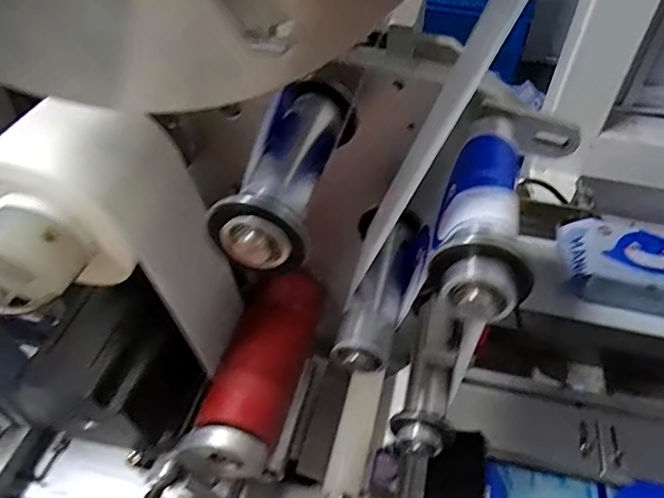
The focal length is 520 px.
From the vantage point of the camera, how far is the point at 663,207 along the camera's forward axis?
110.6cm

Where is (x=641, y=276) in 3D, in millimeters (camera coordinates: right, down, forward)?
(400, 35, 637)

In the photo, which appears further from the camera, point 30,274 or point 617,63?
point 617,63

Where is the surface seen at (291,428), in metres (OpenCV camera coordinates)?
(-0.035, 0.159, 0.462)

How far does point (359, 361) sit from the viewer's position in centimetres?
26.6

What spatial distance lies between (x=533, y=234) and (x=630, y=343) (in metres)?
0.202

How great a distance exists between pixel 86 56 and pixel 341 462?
0.366 metres

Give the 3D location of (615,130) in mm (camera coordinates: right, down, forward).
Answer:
(508, -212, 888)

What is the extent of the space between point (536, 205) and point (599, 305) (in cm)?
17.6

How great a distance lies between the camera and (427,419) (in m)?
0.334

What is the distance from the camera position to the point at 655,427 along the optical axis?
65.5cm

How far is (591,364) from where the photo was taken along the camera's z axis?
0.691 meters

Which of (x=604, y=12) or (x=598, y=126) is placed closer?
(x=604, y=12)

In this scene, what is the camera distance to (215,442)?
344 millimetres

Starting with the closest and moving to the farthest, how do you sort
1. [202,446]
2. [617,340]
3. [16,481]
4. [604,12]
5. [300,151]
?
1. [300,151]
2. [202,446]
3. [16,481]
4. [617,340]
5. [604,12]

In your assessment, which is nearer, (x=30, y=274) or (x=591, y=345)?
(x=30, y=274)

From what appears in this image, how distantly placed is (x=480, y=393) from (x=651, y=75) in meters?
0.695

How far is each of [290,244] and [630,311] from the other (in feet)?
2.026

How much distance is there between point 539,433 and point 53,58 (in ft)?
1.852

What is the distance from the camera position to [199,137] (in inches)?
13.84

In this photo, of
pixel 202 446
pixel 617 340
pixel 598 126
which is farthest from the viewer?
pixel 598 126

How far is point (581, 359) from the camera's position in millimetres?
694

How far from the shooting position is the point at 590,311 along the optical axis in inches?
26.91
